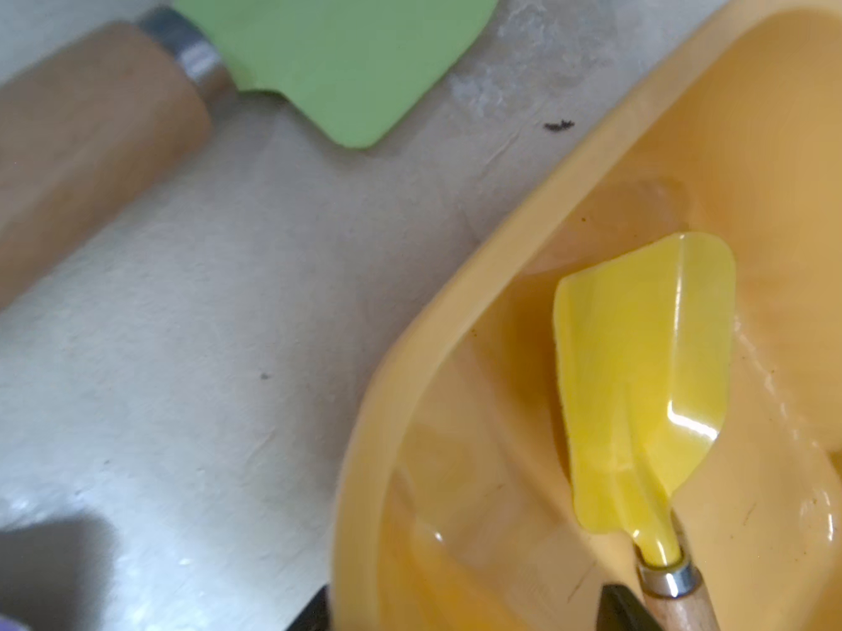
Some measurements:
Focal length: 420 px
From the camera's view, to reach the shallow yellow-orange plastic storage box at (771, 143), which way must the yellow toy shovel at (642, 316) travel horizontally?
Answer: right
In the camera frame, which vertical direction should the end effector take to move toward the shallow yellow-orange plastic storage box at (771, 143): up or down?
Answer: up
To decrease the distance from the yellow toy shovel at (642, 316), which vertical direction in the image should the gripper take?
Answer: up
